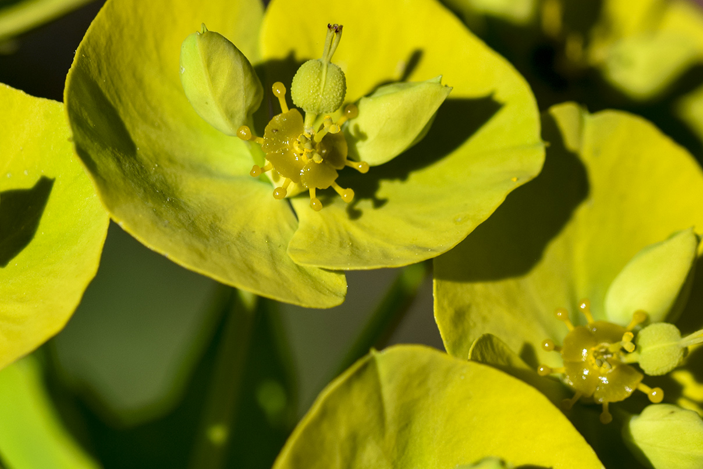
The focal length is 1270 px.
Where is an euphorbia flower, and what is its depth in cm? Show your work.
Location: (215, 164)
Edges: (68, 105), (541, 151)
Apparent span = √((541 - 68)² + (151 - 105)²) = 475 px
True span ≈ 2.3 cm
Depth = focal length · true span / apparent span = 1270 · 2.3 / 475 = 6.1 cm
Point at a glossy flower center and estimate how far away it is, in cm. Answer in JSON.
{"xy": [598, 360], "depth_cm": 6.2}
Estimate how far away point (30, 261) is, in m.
0.058
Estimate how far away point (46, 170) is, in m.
0.059
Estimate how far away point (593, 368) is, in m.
0.062
